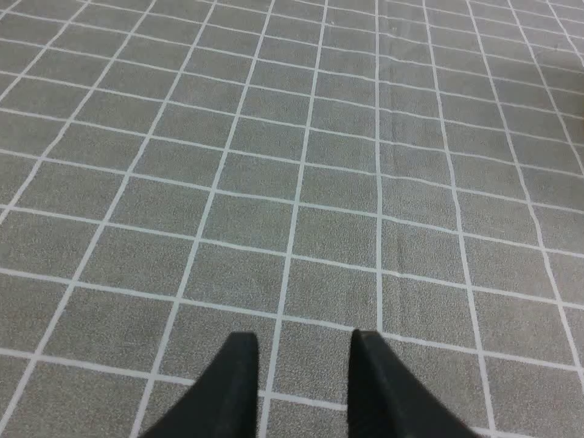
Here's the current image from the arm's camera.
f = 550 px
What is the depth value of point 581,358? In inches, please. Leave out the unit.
10.5
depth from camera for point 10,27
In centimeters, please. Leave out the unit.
41.6
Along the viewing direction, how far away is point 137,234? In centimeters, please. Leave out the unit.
28.3
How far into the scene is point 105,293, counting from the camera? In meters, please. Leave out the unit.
0.254
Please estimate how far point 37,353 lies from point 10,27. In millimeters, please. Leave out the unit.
296
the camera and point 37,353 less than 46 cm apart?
yes
